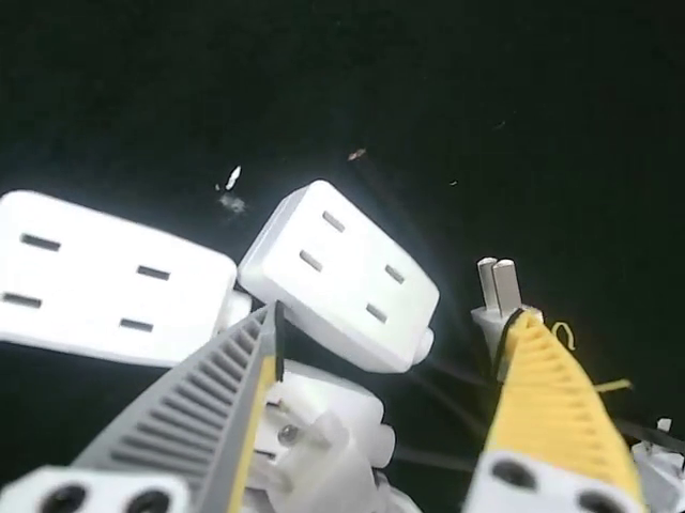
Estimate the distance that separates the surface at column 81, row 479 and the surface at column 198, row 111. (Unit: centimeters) 9 centimetres
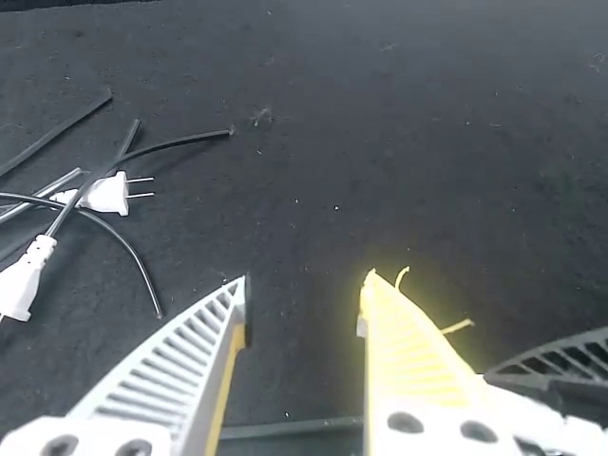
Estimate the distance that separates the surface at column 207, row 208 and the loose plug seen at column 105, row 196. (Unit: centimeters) 5 centimetres
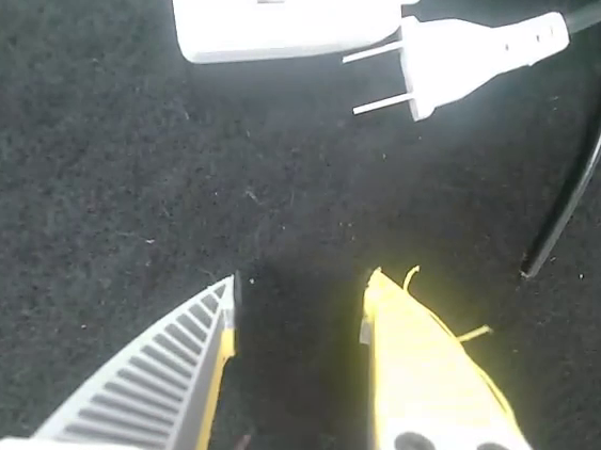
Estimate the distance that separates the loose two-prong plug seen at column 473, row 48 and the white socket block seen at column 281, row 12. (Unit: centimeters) 5 centimetres
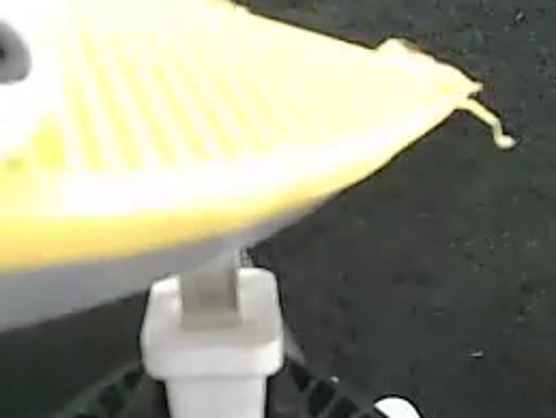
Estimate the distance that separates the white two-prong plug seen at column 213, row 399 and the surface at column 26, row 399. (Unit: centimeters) 6 centimetres
